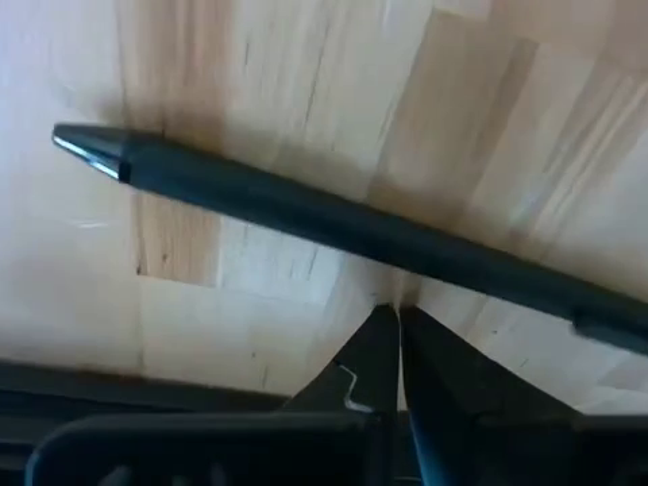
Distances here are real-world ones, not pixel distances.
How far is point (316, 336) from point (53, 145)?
68 mm

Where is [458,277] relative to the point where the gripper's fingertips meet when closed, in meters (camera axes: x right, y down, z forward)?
(0.008, -0.013, -0.023)

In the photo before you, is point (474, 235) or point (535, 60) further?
point (474, 235)

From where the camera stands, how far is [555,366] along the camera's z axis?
0.12 meters

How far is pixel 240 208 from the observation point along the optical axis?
0.08 metres

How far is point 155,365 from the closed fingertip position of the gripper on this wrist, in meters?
0.07

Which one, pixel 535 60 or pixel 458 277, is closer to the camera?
pixel 535 60

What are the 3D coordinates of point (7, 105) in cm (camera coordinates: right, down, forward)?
(-4.9, -2.1, 7.2)

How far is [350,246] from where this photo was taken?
0.08 metres

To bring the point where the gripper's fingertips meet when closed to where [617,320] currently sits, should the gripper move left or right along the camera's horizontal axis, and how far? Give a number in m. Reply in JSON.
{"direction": "right", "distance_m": 0.046}

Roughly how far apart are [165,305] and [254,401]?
0.05 m

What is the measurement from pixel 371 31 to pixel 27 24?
0.05 m

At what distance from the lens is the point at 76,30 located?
0.210 feet

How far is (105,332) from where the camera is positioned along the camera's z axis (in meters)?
0.11

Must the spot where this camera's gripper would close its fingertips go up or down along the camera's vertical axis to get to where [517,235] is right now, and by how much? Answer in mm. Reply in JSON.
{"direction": "up", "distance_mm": 22}

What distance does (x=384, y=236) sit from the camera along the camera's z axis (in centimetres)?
7.9

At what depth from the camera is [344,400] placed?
0.06m

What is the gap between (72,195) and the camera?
8.3cm

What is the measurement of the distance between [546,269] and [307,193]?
0.05 meters

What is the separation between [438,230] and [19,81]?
72 millimetres

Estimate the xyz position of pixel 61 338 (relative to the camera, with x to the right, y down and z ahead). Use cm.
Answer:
(-6.6, 2.4, 11.5)

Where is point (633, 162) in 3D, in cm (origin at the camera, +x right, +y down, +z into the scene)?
(5.6, -1.5, 7.5)

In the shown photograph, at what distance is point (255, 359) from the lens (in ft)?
0.39

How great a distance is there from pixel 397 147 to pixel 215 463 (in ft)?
0.18
